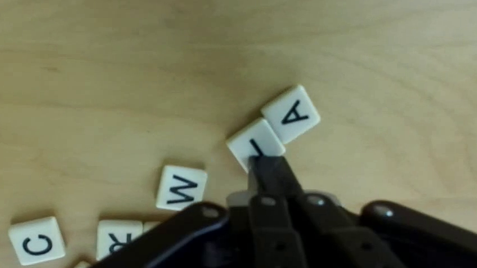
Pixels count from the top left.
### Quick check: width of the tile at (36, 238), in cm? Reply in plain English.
The real-world width of the tile at (36, 238) is close to 1.9cm.

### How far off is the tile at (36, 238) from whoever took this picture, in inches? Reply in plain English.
The z-distance from the camera to the tile at (36, 238) is 6.6in.

